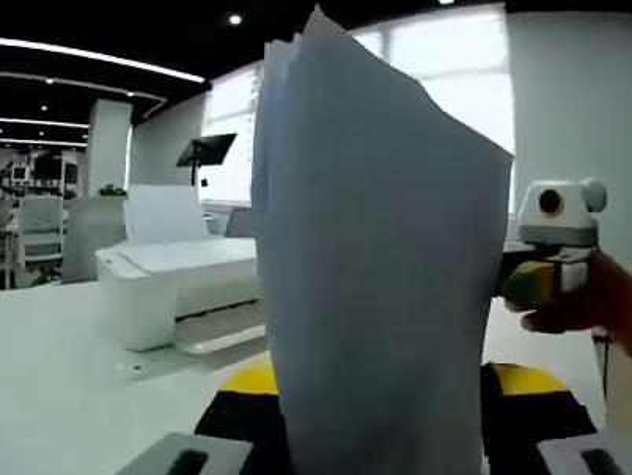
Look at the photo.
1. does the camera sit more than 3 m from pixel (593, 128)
no
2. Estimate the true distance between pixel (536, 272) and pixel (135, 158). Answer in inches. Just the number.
291.7
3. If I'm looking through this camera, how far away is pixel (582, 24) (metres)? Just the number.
1.539
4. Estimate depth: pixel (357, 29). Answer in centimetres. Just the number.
281.3
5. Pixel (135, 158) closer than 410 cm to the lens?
no
